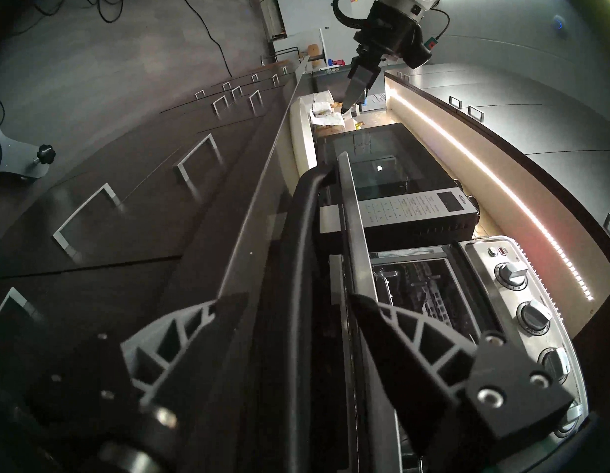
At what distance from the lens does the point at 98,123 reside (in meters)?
0.82

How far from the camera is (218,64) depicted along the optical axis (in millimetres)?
2016

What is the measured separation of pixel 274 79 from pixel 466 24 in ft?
11.83

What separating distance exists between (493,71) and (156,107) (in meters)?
2.25

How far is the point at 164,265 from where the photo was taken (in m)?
0.16

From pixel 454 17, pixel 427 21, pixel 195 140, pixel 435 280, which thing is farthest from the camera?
pixel 427 21

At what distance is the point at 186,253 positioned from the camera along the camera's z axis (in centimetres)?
14.5

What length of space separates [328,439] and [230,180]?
28.7cm

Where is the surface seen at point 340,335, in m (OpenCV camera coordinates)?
(0.047, 0.132, 0.315)

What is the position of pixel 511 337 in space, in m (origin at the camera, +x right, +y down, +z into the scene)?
(0.253, 0.124, 0.253)

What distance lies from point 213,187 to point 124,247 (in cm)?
10.0

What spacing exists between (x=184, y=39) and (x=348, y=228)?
2118mm

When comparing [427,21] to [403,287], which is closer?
[403,287]

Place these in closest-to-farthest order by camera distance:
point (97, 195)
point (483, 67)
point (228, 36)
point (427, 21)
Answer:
point (97, 195) < point (483, 67) < point (228, 36) < point (427, 21)

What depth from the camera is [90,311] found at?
0.456ft

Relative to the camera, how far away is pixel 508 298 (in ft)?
0.94

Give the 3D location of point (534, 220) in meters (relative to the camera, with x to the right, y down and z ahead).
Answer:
(0.688, -0.045, 0.617)

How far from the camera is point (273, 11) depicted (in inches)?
150.86

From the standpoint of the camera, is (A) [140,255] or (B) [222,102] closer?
(A) [140,255]

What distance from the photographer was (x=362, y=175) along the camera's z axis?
57.4cm

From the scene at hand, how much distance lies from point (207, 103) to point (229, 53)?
2.11 metres

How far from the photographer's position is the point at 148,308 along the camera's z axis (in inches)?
5.21

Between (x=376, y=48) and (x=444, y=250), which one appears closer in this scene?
(x=376, y=48)
